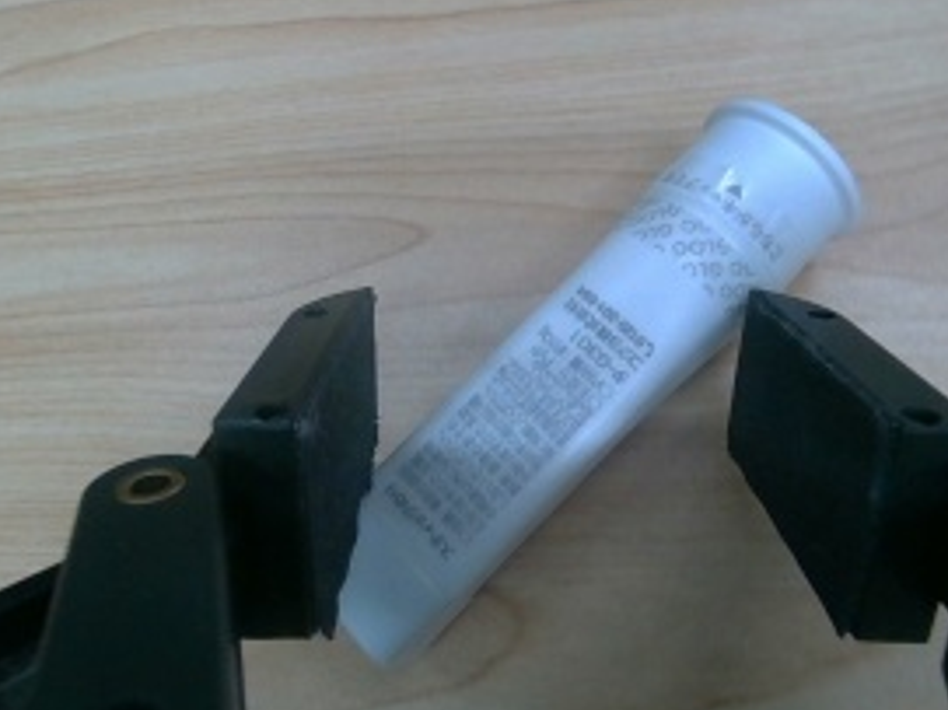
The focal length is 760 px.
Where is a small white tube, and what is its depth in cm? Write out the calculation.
Location: (743, 208)
Endpoints: (521, 322), (628, 428)
Size in pixels = √((628 - 521)² + (428 - 322)²) = 151 px
True size ≈ 2.2 cm
Distance = focal length · true size / size in pixels = 760 · 2.2 / 151 = 11.1 cm
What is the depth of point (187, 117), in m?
0.15
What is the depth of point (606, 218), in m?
0.13
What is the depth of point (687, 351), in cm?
10.9
